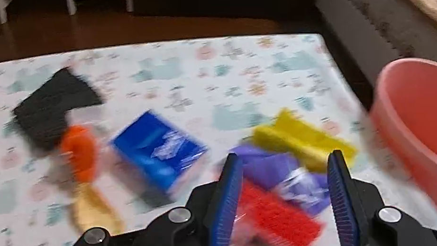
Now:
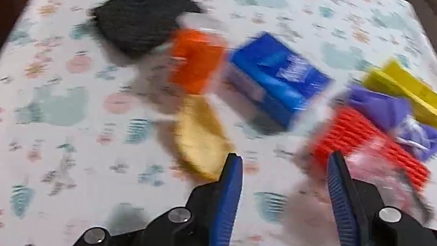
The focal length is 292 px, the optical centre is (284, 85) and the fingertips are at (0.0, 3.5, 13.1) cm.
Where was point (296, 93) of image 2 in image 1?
[169, 169]
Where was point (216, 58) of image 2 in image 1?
[93, 149]
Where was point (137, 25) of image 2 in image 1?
[46, 121]
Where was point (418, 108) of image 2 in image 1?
[309, 158]
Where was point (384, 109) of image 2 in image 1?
[264, 168]
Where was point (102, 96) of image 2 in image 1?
[27, 187]
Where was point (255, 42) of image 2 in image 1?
[133, 125]
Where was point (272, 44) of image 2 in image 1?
[151, 123]
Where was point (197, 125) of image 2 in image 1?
[91, 207]
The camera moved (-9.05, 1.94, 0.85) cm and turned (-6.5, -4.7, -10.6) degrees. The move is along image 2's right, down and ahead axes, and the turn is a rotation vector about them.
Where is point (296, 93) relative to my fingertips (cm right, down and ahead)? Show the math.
Match in image 1: (169, 169)
Lens distortion: too large to triangulate
Depth ≈ 21.3 cm
Right of the camera = (x − centre x) × depth / focal length = (296 − 284) × 21.3 / 292 = 0.9 cm
Down from the camera = (y − centre y) × depth / focal length = (93 − 85) × 21.3 / 292 = 0.6 cm
From the fingertips = (right, down, depth) − fingertips = (0.9, 0.6, 21.3) − (0.0, 3.5, 13.1) = (0.9, -2.9, 8.2) cm
Would closing now pinch that exact spot? no
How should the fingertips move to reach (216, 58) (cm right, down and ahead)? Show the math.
Match in image 1: (93, 149)
Lens distortion: too large to triangulate
Depth ≈ 19.2 cm
Right of the camera = (x − centre x) × depth / focal length = (216 − 284) × 19.2 / 292 = -4.5 cm
Down from the camera = (y − centre y) × depth / focal length = (58 − 85) × 19.2 / 292 = -1.8 cm
From the fingertips = (right, down, depth) − fingertips = (-4.5, -1.8, 19.2) − (0.0, 3.5, 13.1) = (-4.5, -5.3, 6.1) cm
Would closing now pinch that exact spot? no
